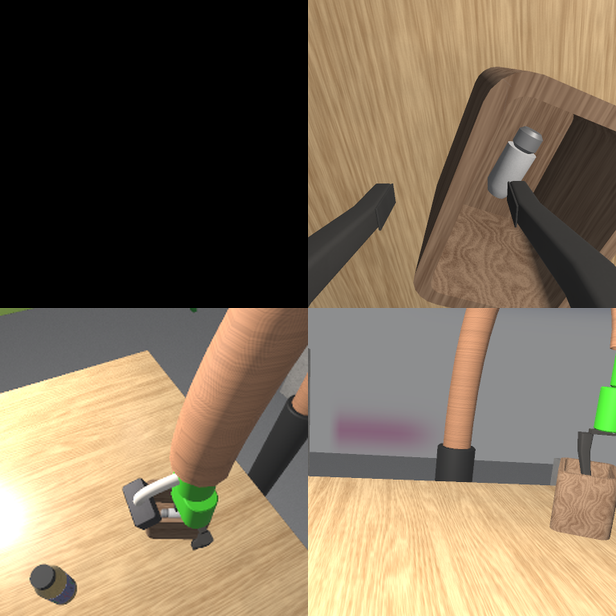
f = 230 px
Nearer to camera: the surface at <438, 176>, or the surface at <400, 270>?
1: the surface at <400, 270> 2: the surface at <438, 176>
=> 2
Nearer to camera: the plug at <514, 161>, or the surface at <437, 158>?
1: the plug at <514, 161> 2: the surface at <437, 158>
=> 1
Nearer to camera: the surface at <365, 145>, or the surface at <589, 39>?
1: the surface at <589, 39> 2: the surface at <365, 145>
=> 1
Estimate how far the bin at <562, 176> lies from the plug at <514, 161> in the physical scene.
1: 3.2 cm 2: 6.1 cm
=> 1
